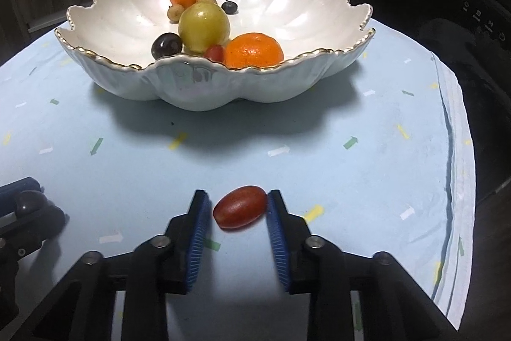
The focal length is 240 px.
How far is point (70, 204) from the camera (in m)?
0.120
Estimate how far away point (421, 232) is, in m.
0.108
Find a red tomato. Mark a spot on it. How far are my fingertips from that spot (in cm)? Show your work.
Where the fingertips would meet: pixel (238, 201), depth ~ 12.9 cm
Red tomato: pixel (239, 207), depth ~ 11.3 cm
Ahead = object depth - fingertip depth = 11.3 - 12.9 = -1.6 cm
Right of the fingertips ~ 0.1 cm
Down from the fingertips ~ -0.1 cm
Total distance = sqrt(ahead**2 + right**2 + down**2) = sqrt((-1.6)**2 + 0.1**2 + (-0.1)**2) = 1.6 cm
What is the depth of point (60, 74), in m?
0.205
